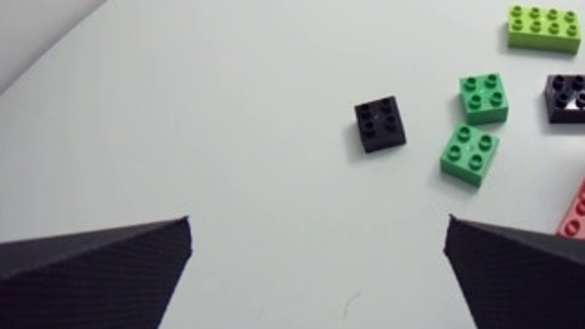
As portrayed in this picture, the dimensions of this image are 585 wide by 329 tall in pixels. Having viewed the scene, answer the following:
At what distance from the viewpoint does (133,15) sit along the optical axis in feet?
1.672

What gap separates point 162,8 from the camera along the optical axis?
0.490m

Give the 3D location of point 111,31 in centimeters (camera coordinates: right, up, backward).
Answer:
(-25.2, 17.6, -51.0)

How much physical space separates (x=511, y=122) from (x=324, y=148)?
5.68 inches

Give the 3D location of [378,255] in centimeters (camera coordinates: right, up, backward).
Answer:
(5.7, -6.1, -26.7)

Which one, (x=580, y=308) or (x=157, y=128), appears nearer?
(x=580, y=308)

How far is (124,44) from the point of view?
0.482 m

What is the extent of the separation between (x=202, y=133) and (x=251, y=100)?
53 mm

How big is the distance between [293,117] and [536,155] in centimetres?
19.5

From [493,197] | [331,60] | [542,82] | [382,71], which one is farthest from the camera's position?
[331,60]

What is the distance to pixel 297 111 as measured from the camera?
342mm

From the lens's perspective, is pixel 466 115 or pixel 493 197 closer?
pixel 493 197

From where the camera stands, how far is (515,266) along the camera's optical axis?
0.083 metres

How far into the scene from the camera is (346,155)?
30.8cm

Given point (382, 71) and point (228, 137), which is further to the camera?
point (228, 137)

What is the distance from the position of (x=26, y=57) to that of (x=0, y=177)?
0.735 ft

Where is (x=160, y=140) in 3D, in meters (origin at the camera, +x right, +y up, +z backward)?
(-0.126, 0.021, -0.381)

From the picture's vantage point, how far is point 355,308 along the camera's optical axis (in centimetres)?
25.6

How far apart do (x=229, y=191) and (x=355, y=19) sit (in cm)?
19.6

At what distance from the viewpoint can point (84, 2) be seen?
22.08 inches

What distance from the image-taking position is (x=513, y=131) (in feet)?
0.882

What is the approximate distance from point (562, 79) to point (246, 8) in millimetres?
326

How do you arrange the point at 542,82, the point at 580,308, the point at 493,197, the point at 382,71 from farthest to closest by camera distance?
the point at 382,71 > the point at 542,82 > the point at 493,197 > the point at 580,308
